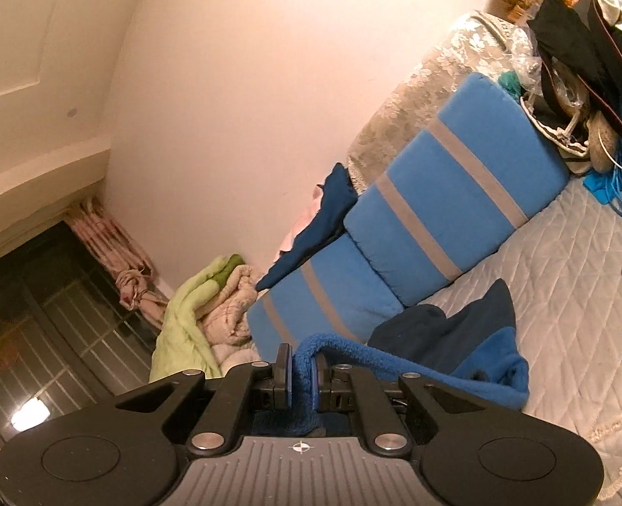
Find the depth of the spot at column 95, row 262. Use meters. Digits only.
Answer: 1.904
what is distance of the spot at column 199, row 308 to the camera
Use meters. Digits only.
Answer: 1.162
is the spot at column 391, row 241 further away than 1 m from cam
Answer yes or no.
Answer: no
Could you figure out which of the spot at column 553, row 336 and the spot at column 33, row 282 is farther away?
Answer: spot at column 33, row 282
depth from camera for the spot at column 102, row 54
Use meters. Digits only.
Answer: 1.145
